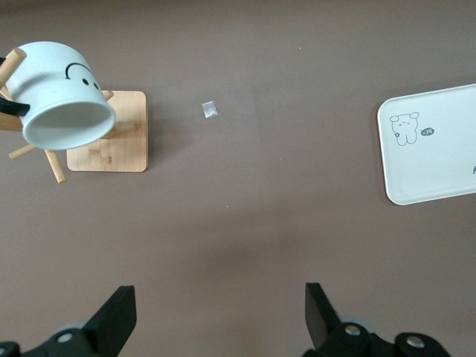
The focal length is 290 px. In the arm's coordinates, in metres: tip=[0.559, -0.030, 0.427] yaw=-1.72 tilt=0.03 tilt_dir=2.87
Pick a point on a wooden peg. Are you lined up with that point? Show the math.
Wooden peg: pixel (52, 156)
Spot straight below the gripper: (236, 186)
Gap right in the image ≈ -0.220 m
Gap up in the image ≈ 0.074 m
Image right, in the arm's axes = (cos(yaw), sin(yaw)) = (cos(-1.72), sin(-1.72)) = (-0.149, -0.989)
Image up, in the arm's axes = (-sin(yaw), cos(yaw)) = (0.989, -0.149)
Move = gap right * image right + gap up * image up = -0.220 * (-0.149, -0.989) + 0.074 * (0.989, -0.149) = (0.106, 0.207) m
Target = tip + move = (0.559, -0.030) + (0.106, 0.207) = (0.665, 0.177) m
Distance to move = sqrt(0.106^2 + 0.207^2) = 0.233 m
Lined up (within 0.02 m)? 0.233 >= 0.02, so no
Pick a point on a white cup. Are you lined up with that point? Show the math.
White cup: pixel (70, 114)
Spot straight below the gripper: (236, 186)
Gap right in the image ≈ -0.176 m
Gap up in the image ≈ 0.120 m
Image right, in the arm's axes = (cos(yaw), sin(yaw)) = (cos(-1.72), sin(-1.72)) = (-0.149, -0.989)
Image up, in the arm's axes = (-sin(yaw), cos(yaw)) = (0.989, -0.149)
Move = gap right * image right + gap up * image up = -0.176 * (-0.149, -0.989) + 0.120 * (0.989, -0.149) = (0.145, 0.156) m
Target = tip + move = (0.559, -0.030) + (0.145, 0.156) = (0.704, 0.126) m
Distance to move = sqrt(0.145^2 + 0.156^2) = 0.213 m
Lined up (within 0.02 m)? 0.213 >= 0.02, so no
